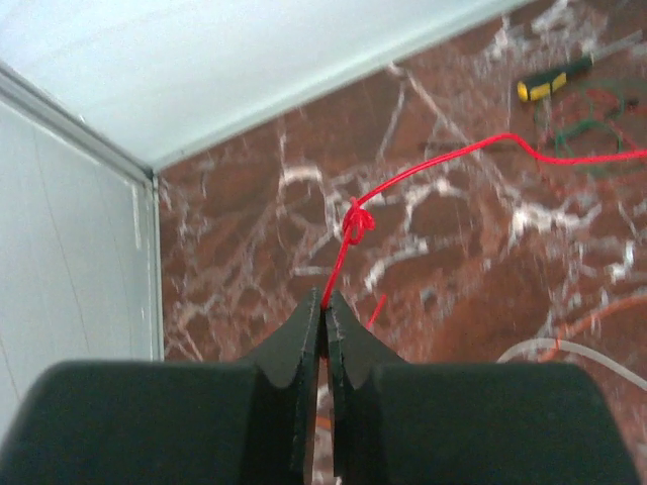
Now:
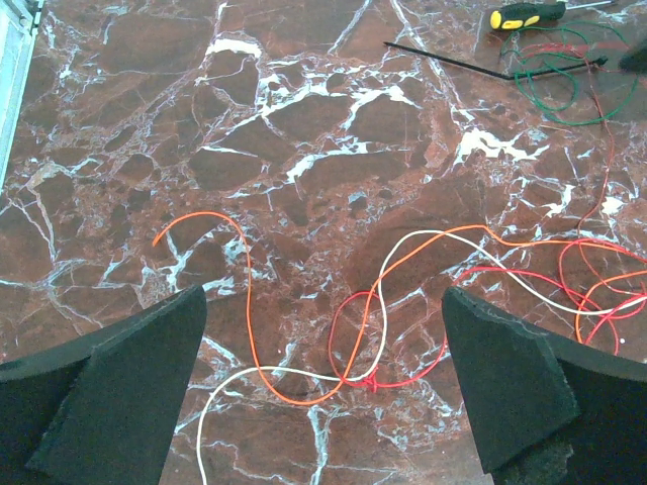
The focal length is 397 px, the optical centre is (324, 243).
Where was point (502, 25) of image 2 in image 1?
[530, 96]
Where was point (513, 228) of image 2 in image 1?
[577, 297]
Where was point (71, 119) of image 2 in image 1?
[195, 266]
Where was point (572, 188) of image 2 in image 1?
[633, 243]
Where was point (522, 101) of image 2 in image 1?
[565, 164]
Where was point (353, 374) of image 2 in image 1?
hidden
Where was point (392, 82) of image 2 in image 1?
[438, 174]
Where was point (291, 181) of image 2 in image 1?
[369, 287]
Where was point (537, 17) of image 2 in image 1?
[564, 75]
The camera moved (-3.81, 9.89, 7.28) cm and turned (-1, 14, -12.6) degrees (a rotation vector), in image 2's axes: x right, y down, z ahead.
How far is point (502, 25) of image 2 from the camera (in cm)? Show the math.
Same point in image 1: (530, 96)
Lens distortion: small
With the camera's turn undone = (530, 96) rotated by (1, -14, 12.6) degrees = (445, 137)
Disparity in y = 137 - 25 = 112 px
Pixels from centre = 137 - 243 = -106 px
Depth = (focal length * move down - pixels from centre * move ahead) / disparity = (397 * 9.89 - (-106) * 7.28) / 112 = (3926.33 - (-771.68)) / 112 = 4698.01 / 112 = 41.9 cm
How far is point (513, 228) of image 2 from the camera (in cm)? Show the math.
Same point in image 1: (577, 297)
Lens distortion: small
With the camera's turn undone = (577, 297) rotated by (1, -14, 12.6) degrees = (443, 323)
Disparity in y = 323 - 228 = 95 px
Pixels from centre = 323 - 243 = 80 px
Depth = (focal length * move down - pixels from centre * move ahead) / disparity = (397 * 9.89 - 80 * 7.28) / 95 = (3926.33 - 582.4) / 95 = 3343.93 / 95 = 35.2 cm
